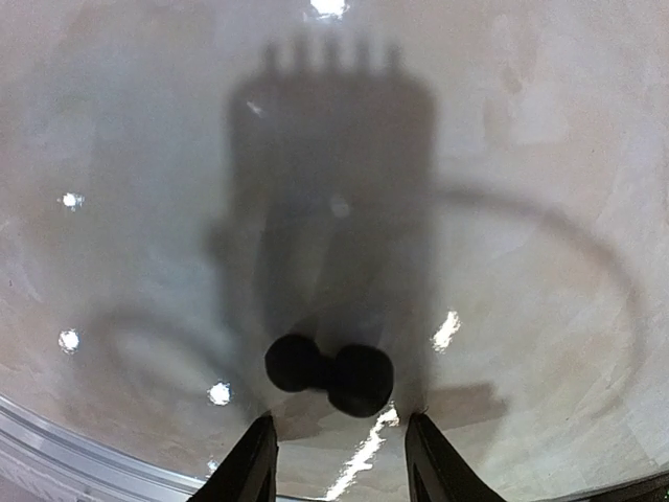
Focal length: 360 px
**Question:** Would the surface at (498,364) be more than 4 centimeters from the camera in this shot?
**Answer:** yep

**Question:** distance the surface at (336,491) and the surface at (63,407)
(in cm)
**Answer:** Straight line: 10.4 centimeters.

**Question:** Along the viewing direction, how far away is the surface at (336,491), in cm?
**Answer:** Somewhere near 11.1 centimeters.

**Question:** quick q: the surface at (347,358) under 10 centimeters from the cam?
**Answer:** yep

